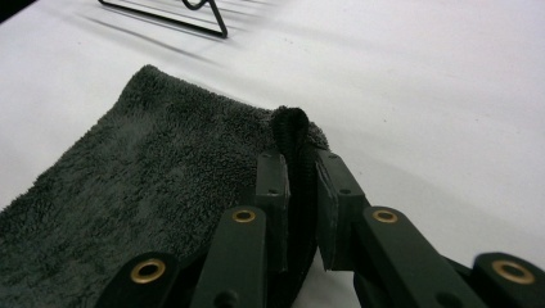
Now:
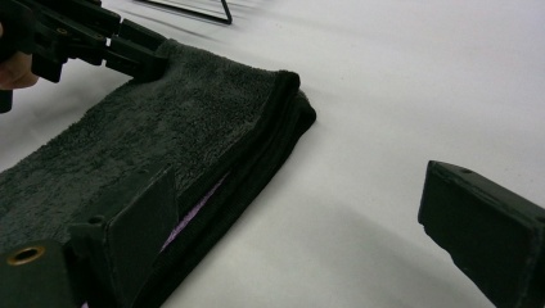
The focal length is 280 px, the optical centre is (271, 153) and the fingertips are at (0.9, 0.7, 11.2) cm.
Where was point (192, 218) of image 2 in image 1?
out of view
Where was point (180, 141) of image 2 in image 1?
[170, 237]
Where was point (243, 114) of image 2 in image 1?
[257, 191]
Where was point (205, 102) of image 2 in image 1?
[201, 167]
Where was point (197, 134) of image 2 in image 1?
[192, 224]
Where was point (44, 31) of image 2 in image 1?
out of view
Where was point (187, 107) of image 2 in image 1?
[176, 177]
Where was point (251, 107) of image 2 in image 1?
[265, 175]
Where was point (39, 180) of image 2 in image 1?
out of view
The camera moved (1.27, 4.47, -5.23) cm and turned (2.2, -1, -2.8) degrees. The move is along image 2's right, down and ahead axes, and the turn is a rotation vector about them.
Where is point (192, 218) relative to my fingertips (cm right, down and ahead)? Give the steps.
Match in image 1: out of view, so can't triangulate
Depth by eye ≈ 14.0 cm
Right of the camera = (x − centre x) × depth / focal length = (192 − 271) × 14.0 / 280 = -4.0 cm
Down from the camera = (y − centre y) × depth / focal length = (218 − 153) × 14.0 / 280 = 3.2 cm
Offset = (right, down, depth) − fingertips = (-4.0, 3.2, 14.0) − (0.9, 0.7, 11.2) = (-4.9, 2.5, 2.8) cm
Would closing now pinch that exact spot? no
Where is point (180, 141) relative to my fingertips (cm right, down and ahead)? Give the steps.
Match in image 1: (170, 237)
Lens distortion: small
Without the rotation = (170, 237) rotated by (-2.2, 1, 2.8) degrees = (170, 243)
Shift in y = 243 − 141 = 102 px
Pixels from centre = 243 − 153 = 90 px
Depth = (focal length × move down − pixels from centre × move ahead) / shift = (280 × 4.47 − 90 × (-5.23)) / 102 = (1251.6 − (-470.7)) / 102 = 1722.3 / 102 = 16.9 cm
Right of the camera = (x − centre x) × depth / focal length = (180 − 271) × 16.9 / 280 = -5.5 cm
Down from the camera = (y − centre y) × depth / focal length = (141 − 153) × 16.9 / 280 = -0.7 cm
Offset = (right, down, depth) − fingertips = (-5.5, -0.7, 16.9) − (0.9, 0.7, 11.2) = (-6.4, -1.4, 5.7) cm
Would closing now pinch that exact spot? no
